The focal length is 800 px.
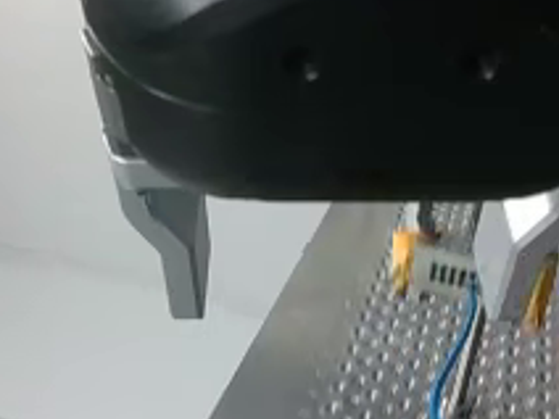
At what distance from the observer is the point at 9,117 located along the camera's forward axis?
170.0 centimetres

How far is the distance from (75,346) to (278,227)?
47.0 centimetres

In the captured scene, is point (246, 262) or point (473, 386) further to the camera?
point (246, 262)

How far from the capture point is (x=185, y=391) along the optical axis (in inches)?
58.99

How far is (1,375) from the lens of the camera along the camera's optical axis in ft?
4.936

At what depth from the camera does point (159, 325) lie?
1.679 m

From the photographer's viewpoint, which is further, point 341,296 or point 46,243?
point 46,243

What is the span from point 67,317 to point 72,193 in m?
0.268

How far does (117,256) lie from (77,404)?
41.6cm

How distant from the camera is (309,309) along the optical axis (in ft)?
1.790

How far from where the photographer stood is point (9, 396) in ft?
4.768

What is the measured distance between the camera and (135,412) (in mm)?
1437

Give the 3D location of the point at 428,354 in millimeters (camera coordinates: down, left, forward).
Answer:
(93, -96, 512)

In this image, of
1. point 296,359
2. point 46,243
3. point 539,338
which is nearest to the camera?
point 296,359

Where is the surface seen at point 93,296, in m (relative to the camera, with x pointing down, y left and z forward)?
(0.191, 0.407, 1.752)

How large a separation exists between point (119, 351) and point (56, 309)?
203 mm

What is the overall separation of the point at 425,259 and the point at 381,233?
11.97 inches

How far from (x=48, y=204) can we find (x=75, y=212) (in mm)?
63

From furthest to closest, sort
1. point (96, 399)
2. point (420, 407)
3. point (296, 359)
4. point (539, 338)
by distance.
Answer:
point (96, 399) → point (539, 338) → point (296, 359) → point (420, 407)

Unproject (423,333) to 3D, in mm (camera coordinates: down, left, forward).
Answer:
(84, -97, 536)

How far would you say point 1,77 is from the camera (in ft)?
5.454

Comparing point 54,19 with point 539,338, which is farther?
point 54,19

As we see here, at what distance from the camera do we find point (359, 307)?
0.555 meters
